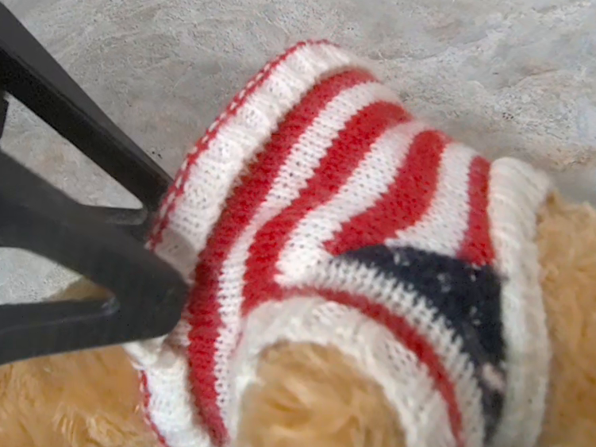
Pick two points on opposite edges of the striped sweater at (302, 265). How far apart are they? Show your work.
Physical size ≈ 9.4 cm
Endpoints: (155, 225), (545, 332)
Apparent size = √((545 - 155)² + (332 - 225)²) = 404 px
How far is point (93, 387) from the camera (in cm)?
14.2
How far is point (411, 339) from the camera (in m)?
0.09
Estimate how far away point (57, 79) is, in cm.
13.7
